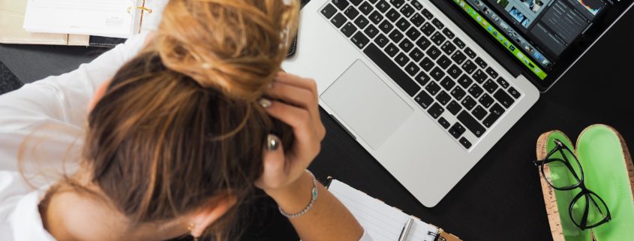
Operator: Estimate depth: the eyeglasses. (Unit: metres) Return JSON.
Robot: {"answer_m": 0.843}
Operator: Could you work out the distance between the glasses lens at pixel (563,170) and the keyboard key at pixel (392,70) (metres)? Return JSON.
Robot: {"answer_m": 0.259}
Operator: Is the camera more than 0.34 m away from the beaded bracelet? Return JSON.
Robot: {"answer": true}
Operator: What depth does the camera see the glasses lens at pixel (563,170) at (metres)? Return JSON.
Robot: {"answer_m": 0.842}
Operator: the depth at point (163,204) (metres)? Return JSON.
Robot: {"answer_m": 0.568}
